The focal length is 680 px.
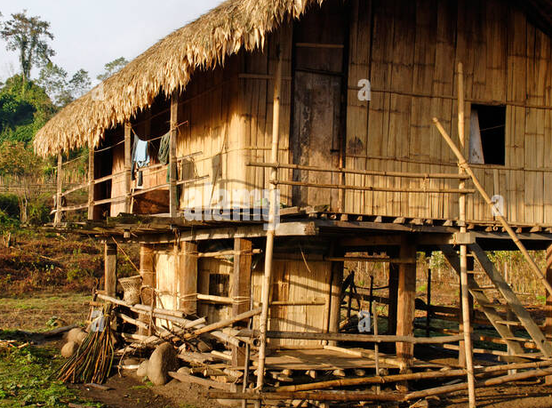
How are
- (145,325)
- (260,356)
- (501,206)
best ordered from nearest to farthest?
(260,356)
(501,206)
(145,325)

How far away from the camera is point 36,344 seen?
14.9 m

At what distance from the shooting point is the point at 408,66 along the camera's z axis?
35.7ft

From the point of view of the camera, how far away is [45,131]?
1505cm

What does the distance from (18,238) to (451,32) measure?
2245 cm

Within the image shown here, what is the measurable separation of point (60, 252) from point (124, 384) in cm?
1772

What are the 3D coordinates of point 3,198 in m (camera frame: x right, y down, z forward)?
(-13.17, -0.26, 32.26)

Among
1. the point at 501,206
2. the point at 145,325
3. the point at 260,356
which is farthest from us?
the point at 145,325

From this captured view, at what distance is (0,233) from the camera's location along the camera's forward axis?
29.0 m

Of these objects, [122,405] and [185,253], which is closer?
[122,405]

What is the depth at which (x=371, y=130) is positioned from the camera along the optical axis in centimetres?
1052

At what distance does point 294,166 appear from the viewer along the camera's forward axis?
9148 millimetres

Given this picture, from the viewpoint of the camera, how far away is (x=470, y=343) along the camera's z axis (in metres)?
9.57

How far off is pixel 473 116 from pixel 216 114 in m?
4.12

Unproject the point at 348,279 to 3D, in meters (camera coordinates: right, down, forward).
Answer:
(1.53, 1.63, 14.70)

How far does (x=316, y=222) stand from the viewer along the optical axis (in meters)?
9.10

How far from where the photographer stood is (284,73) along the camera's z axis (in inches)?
403

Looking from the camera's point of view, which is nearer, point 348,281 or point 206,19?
point 206,19

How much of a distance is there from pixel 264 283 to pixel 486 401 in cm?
431

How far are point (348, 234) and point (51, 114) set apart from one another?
3741 centimetres

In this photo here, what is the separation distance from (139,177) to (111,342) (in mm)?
3484

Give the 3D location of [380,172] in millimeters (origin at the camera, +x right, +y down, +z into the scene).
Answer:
(1473, -431, 9869)

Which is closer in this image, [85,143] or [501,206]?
[501,206]
